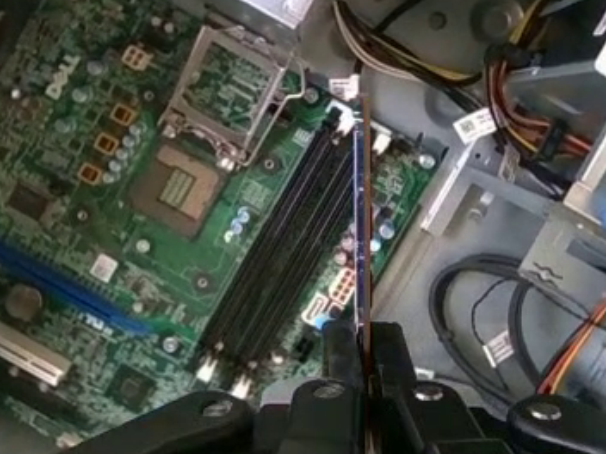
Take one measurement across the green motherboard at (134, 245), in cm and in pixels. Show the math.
Real size ≈ 24.4 cm
Edges: (36, 428), (244, 44)
Size in pixels = √((244 - 36)² + (428 - 44)²) = 437 px
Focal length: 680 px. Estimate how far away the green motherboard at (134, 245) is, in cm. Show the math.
Depth = focal length × real size / size in pixels = 680 × 24.4 / 437 = 38.0 cm
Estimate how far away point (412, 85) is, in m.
0.379
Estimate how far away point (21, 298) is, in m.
0.368
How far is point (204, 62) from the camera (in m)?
0.367
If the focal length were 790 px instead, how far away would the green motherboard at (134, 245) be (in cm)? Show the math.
Depth = focal length × real size / size in pixels = 790 × 24.4 / 437 = 44.1 cm
